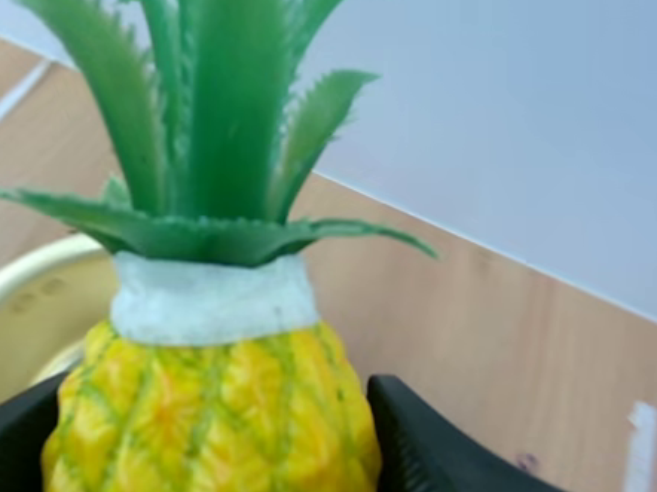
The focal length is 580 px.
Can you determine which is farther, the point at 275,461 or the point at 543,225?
the point at 543,225

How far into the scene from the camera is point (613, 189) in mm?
302

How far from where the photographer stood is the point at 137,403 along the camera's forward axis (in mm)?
80

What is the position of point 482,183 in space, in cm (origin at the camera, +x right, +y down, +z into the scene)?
(8.8, -3.6, 34.0)

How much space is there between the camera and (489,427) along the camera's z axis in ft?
1.050

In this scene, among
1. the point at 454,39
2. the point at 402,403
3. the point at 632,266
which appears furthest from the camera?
the point at 632,266

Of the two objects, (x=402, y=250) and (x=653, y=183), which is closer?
(x=653, y=183)

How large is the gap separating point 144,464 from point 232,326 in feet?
0.073

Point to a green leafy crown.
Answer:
(234, 91)

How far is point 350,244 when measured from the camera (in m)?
0.373

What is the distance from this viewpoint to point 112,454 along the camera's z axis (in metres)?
0.078

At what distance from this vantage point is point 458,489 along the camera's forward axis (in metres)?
0.072

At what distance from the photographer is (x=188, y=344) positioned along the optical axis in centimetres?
8.4

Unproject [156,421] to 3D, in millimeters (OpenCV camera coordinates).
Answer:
(-24, 24, 78)

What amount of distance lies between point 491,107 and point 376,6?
77mm

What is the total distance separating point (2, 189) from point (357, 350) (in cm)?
24.5

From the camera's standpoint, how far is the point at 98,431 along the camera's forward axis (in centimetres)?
7.9

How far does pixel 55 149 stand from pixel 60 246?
155 mm
